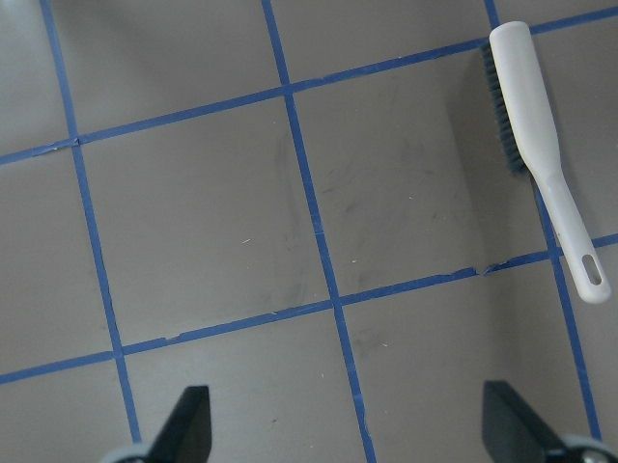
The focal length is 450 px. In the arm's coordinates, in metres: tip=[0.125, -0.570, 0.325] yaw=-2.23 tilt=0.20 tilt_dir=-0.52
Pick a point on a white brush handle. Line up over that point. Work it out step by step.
White brush handle: pixel (518, 68)
Spot straight below the gripper: (334, 313)
Gap right in the picture ≈ 0.181 m
Gap up in the picture ≈ 0.235 m
Picture right, in the arm's axes = (cos(yaw), sin(yaw)) = (cos(-2.23), sin(-2.23)) = (-0.612, -0.790)
Picture up, in the arm's axes = (-sin(yaw), cos(yaw)) = (0.790, -0.612)
Move = gap right × picture right + gap up × picture up = 0.181 × (-0.612, -0.790) + 0.235 × (0.790, -0.612) = (0.075, -0.287) m
Goal = tip + move = (0.125, -0.570) + (0.075, -0.287) = (0.200, -0.857) m
Distance to move = √(0.075² + (-0.287)²) = 0.297 m
Already lined up (within 0.02 m)? 0.297 ≥ 0.02, so no
